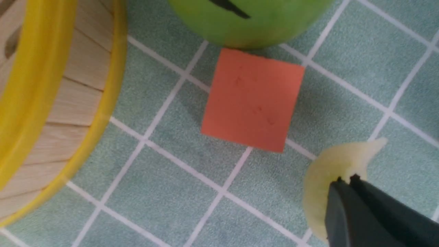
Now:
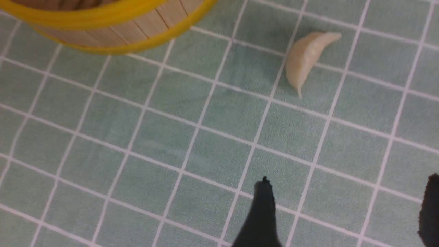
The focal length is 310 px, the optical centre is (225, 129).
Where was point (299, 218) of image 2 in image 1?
out of view
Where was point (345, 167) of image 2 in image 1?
out of view
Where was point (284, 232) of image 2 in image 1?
out of view
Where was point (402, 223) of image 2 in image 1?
out of view
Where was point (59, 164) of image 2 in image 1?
out of view
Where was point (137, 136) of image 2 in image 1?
out of view
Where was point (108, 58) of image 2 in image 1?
out of view
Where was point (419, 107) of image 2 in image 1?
out of view
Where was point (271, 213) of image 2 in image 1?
on the gripper
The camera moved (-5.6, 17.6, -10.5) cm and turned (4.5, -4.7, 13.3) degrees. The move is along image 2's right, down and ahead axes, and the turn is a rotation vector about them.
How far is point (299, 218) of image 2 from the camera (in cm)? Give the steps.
Same point in image 1: out of view, so can't triangulate
Estimated depth ~ 23.6 cm
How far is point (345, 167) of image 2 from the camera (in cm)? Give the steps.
Same point in image 1: out of view, so can't triangulate
Estimated depth ~ 23.8 cm
